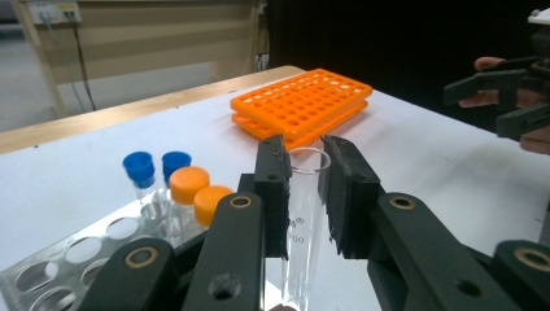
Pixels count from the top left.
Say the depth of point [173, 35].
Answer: The camera is 1.558 m from point [173, 35].
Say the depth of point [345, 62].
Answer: The camera is 1.362 m from point [345, 62].
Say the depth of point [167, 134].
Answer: The camera is 0.414 m from point [167, 134].
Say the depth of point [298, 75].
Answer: The camera is 0.523 m from point [298, 75].
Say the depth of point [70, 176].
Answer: The camera is 0.323 m from point [70, 176].
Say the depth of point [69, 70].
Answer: The camera is 1.325 m from point [69, 70].
